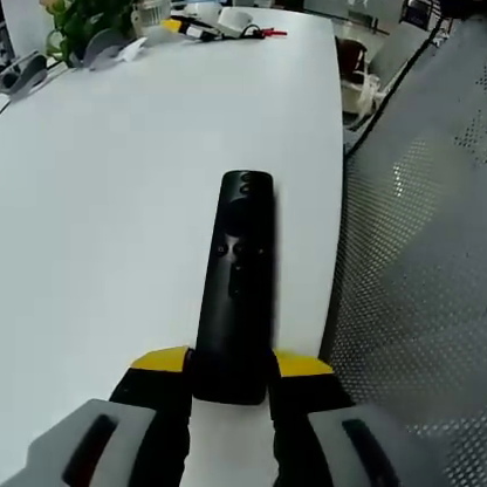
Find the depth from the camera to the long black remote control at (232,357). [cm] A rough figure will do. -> About 10 centimeters
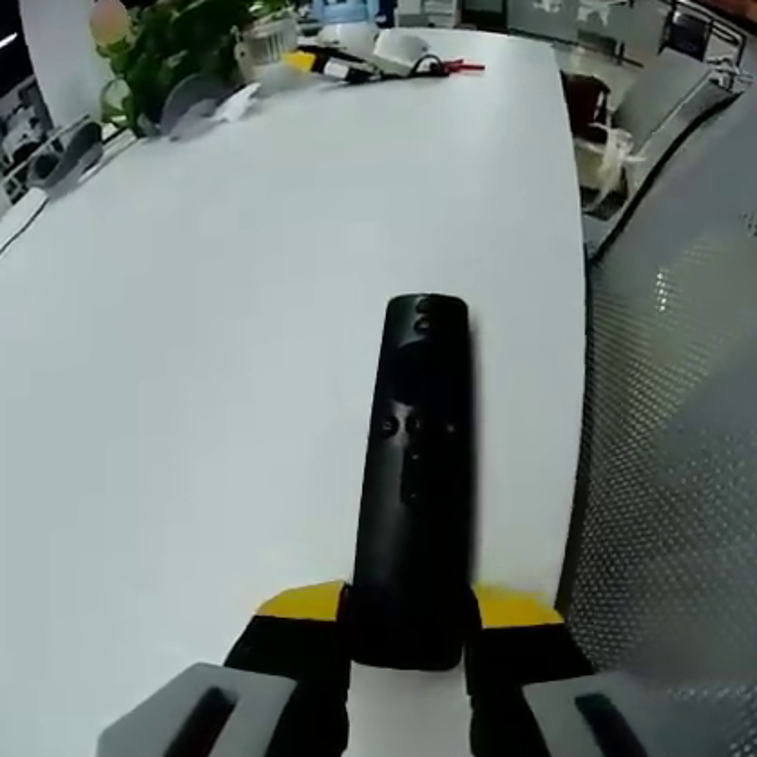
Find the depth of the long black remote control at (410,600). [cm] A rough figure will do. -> About 10 centimeters
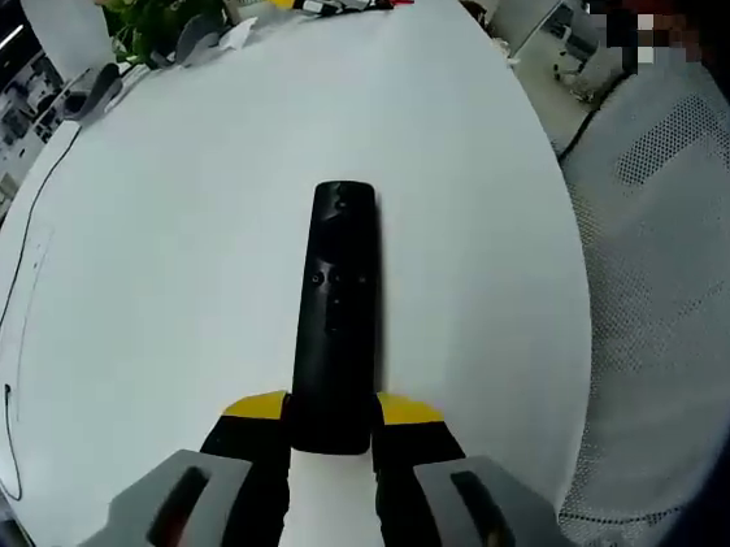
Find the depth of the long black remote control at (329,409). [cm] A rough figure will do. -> About 10 centimeters
